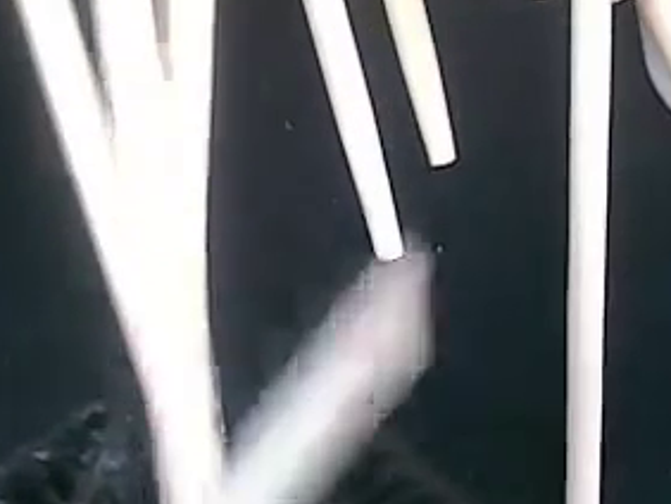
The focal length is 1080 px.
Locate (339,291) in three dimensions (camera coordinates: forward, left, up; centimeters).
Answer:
(17.5, -0.1, -0.6)

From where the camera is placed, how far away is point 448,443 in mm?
188

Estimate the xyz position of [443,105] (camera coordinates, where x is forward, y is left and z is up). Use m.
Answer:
(0.173, -0.017, 0.023)

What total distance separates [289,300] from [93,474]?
0.07 meters

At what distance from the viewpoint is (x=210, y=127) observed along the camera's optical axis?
162mm

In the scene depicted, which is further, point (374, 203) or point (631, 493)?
point (631, 493)

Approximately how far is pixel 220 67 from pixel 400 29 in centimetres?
2.9

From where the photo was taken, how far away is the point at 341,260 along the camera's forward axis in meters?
0.17

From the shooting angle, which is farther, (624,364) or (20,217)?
(624,364)

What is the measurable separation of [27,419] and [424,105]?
0.260ft

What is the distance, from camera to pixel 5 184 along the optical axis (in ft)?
0.51

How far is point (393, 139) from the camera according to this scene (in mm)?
172

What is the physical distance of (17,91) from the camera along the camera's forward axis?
0.15m

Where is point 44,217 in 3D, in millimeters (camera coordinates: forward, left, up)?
(158, 43, 5)

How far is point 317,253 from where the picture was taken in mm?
173

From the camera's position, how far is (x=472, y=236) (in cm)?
18.0

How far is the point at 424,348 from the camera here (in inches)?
7.17

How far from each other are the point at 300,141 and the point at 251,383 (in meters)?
0.04

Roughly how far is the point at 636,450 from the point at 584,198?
0.162 feet

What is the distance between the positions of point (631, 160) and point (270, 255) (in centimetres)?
6.3

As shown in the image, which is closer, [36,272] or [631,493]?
[36,272]
